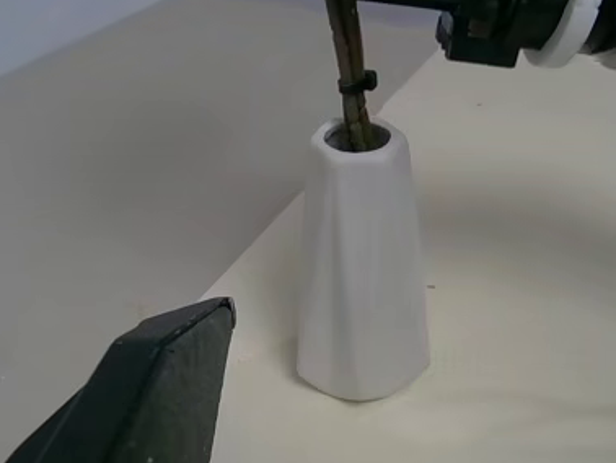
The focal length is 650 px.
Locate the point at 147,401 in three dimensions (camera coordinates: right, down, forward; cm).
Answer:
(-1.7, 1.8, 7.0)

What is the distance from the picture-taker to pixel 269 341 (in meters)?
0.379

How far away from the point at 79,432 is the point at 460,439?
0.933 ft

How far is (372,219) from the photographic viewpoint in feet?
0.932

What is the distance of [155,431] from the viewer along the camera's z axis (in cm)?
7.2

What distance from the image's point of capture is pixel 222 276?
43.2 cm

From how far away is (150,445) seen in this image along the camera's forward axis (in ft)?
0.230

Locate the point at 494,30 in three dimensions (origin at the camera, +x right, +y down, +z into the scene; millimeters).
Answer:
(72, -78, 246)

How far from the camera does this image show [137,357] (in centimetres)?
7.6

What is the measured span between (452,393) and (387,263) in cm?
9.5

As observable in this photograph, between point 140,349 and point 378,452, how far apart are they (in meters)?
0.263

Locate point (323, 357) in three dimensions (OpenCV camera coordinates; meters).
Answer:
(0.008, 0.064, 0.325)

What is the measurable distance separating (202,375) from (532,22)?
0.684 ft

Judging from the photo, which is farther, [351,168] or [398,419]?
[398,419]

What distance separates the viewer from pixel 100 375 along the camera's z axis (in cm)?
7.4

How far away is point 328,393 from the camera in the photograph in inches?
13.29

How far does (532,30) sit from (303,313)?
6.57 inches

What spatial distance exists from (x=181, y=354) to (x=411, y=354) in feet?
0.883

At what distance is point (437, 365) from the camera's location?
1.171 ft
